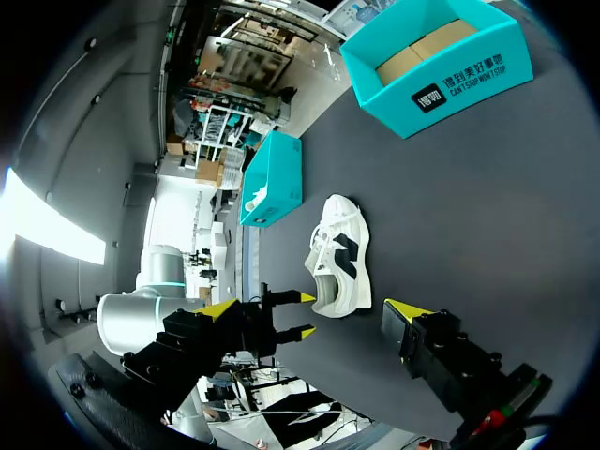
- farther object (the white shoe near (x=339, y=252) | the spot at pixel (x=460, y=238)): The white shoe near (x=339, y=252)
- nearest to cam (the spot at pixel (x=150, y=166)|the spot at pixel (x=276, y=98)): The spot at pixel (x=276, y=98)
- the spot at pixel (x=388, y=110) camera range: 28.6 centimeters
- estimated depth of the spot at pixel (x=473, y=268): 23.1 centimeters
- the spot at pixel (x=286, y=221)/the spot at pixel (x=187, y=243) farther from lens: The spot at pixel (x=187, y=243)
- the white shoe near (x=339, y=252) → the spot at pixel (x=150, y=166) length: 555.6 centimeters
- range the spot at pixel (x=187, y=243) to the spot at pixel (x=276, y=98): 367.0 centimeters
